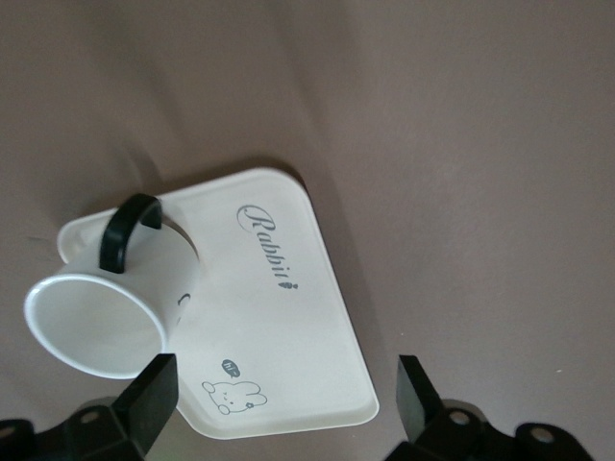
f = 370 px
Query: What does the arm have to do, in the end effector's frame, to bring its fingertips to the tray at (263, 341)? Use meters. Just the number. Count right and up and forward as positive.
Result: (-0.036, -0.060, 0.196)
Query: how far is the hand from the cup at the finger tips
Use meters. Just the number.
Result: 0.207
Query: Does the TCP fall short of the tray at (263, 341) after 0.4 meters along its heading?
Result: No
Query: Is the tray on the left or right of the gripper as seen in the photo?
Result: left
